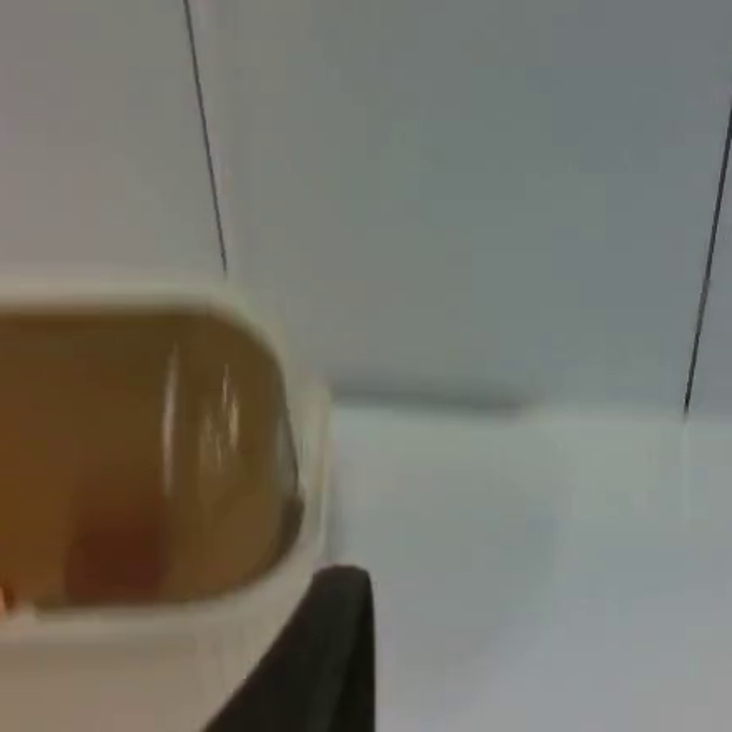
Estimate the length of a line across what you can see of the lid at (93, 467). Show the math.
Real size ≈ 16.0 cm
Edge pixels: (93, 305), (93, 606)
Size in pixels = 606 - 305 = 301 px
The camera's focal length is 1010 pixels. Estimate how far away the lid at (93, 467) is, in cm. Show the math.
Distance = focal length * real size / size in pixels = 1010 * 16.0 / 301 = 53.7 cm
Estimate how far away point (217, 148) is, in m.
0.817
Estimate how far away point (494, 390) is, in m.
0.903
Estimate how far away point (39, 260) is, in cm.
90.9
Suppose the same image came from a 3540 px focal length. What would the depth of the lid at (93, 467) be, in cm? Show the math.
Distance = focal length * real size / size in pixels = 3540 * 16.0 / 301 = 188.2 cm
